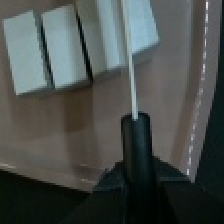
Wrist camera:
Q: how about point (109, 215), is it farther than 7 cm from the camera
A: yes
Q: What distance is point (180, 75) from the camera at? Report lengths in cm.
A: 22.1 cm or so.
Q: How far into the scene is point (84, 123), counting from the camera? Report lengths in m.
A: 0.220 m, roughly.
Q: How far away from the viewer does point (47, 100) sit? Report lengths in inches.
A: Roughly 8.7 in.
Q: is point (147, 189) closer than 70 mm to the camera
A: no
